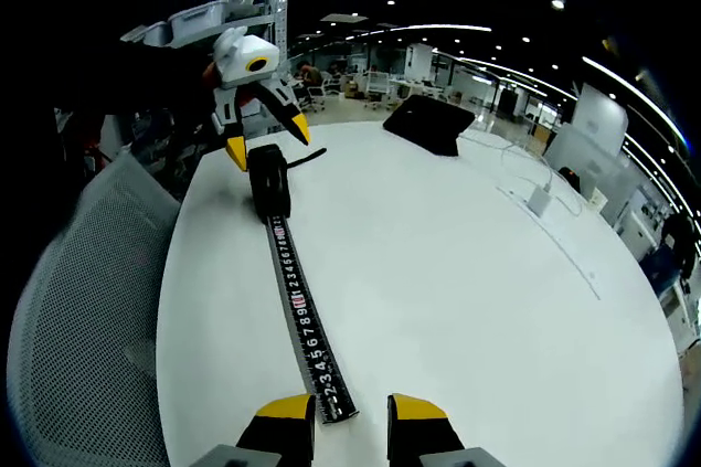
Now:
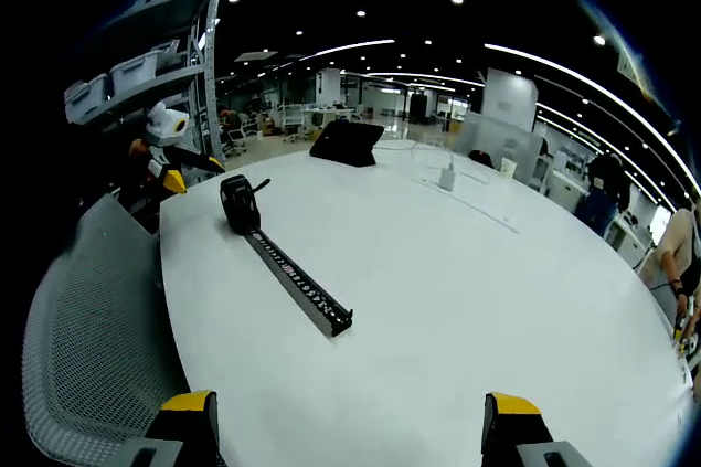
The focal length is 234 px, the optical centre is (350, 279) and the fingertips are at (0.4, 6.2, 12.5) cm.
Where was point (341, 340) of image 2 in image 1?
[336, 431]
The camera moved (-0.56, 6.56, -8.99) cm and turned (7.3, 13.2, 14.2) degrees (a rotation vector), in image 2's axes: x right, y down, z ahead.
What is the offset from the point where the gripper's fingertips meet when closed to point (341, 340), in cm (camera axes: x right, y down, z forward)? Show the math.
Same point in image 1: (336, 431)
Lens distortion: too large to triangulate
Depth by eye ≈ 21.9 cm
Right of the camera ≈ -0.8 cm
Down from the camera ≈ 5.9 cm
Offset = (right, down, depth) − fingertips = (-0.8, 5.9, 21.9) − (0.4, 6.2, 12.5) = (-1.2, -0.3, 9.4) cm
Between the fingers? no
